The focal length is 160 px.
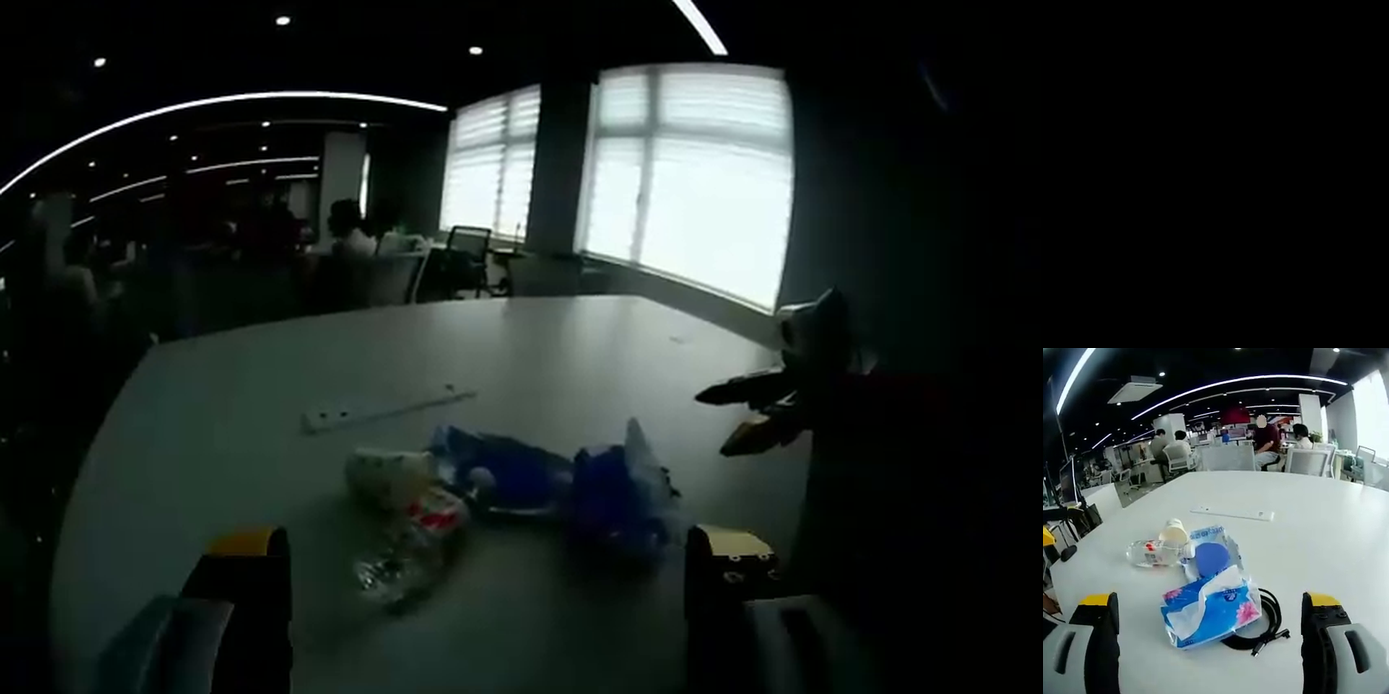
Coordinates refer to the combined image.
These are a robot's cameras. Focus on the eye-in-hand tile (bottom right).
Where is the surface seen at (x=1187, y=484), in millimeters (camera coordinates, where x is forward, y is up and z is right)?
(958, 232, -178)

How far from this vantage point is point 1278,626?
0.19m

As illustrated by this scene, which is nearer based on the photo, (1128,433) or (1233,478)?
(1233,478)

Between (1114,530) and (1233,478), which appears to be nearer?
(1114,530)

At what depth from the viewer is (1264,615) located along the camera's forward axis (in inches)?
8.63

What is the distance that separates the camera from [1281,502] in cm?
57.4

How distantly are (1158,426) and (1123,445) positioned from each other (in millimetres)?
1520

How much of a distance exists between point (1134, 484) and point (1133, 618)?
4795mm

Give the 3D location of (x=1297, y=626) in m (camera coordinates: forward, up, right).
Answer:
(0.189, -0.172, 0.138)

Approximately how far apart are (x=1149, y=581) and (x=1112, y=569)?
151mm

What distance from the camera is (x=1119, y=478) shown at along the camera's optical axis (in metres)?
4.17

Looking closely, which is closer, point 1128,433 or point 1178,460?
point 1178,460

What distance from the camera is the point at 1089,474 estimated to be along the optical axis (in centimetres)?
399.5

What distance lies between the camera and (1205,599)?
0.20 metres

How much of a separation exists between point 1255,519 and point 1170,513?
0.34 metres

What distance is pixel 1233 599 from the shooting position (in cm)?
21.3

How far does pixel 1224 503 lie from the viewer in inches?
24.55
